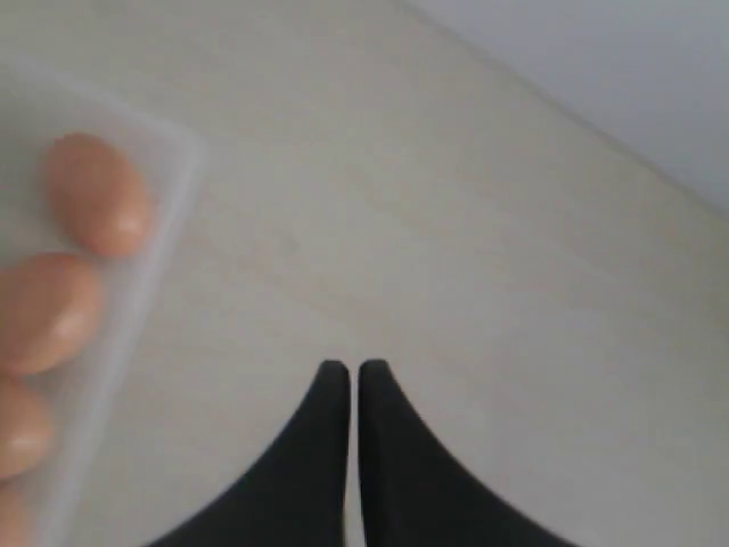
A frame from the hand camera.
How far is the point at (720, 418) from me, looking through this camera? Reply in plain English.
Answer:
Depth: 45.4 centimetres.
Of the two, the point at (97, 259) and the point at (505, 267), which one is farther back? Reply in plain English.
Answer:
The point at (505, 267) is the farther one.
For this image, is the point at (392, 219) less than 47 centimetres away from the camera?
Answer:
Yes
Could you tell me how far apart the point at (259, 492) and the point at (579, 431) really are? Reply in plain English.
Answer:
Estimated: 36.9 centimetres.
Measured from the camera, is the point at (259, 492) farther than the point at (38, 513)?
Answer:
No
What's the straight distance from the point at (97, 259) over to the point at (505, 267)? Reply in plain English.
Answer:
Close to 25.9 centimetres.
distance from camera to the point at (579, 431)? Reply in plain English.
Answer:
Its depth is about 39.0 centimetres.
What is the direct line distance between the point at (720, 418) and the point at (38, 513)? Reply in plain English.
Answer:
I get 47.6 centimetres.
